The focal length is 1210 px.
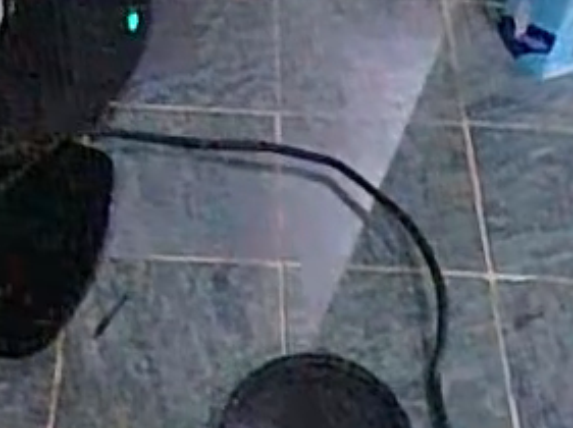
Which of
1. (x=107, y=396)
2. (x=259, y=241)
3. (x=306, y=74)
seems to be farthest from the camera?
(x=306, y=74)

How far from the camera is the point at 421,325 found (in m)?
0.874

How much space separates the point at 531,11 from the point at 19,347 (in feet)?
1.694

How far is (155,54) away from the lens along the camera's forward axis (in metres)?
1.006

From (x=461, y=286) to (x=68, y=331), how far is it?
0.944ft

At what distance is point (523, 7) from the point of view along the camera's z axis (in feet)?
3.453

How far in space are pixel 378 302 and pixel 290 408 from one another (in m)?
0.116

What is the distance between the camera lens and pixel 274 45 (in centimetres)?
103.5

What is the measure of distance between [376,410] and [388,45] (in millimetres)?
363

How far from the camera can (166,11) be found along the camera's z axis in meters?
1.046

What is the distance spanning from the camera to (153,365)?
2.697 ft

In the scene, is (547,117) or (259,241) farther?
(547,117)

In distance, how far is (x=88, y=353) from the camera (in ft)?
2.689

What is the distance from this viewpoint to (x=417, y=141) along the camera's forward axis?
981mm

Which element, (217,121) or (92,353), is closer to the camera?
(92,353)

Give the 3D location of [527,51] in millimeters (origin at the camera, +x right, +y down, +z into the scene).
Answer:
(206, -139, 1045)

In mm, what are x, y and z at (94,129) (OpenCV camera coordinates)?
(-148, -65, 925)

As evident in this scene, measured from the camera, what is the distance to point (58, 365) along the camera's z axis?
810mm

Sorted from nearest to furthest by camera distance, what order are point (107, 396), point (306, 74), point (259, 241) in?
point (107, 396) < point (259, 241) < point (306, 74)

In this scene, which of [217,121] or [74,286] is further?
[217,121]

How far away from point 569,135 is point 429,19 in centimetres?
15.9

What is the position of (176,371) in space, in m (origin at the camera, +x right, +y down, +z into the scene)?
(-0.075, 0.106, 0.822)

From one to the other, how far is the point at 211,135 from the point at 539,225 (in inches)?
10.34
